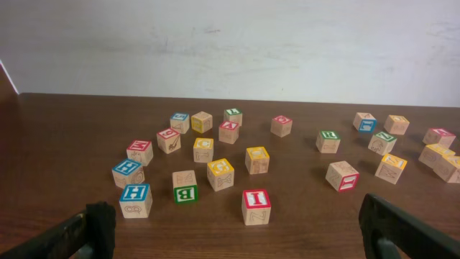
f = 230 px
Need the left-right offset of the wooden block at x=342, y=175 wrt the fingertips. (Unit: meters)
0.160 m to the right, roughly.
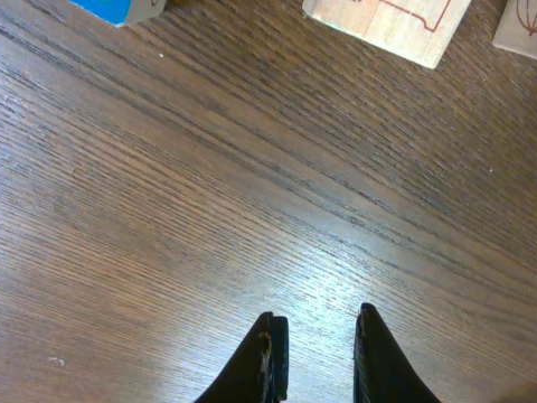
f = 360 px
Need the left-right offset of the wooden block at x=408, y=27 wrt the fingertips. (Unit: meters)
0.022 m to the right, roughly.
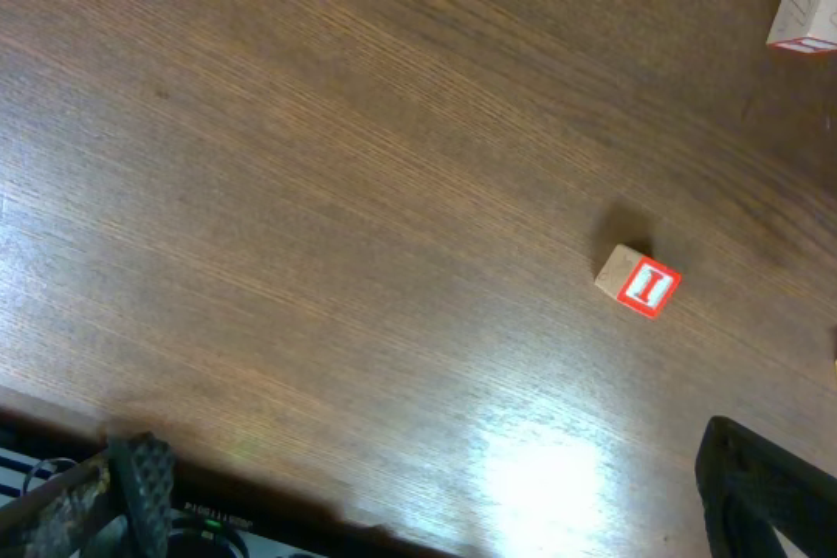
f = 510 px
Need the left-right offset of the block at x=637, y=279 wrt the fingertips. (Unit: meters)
0.128 m to the right, roughly.
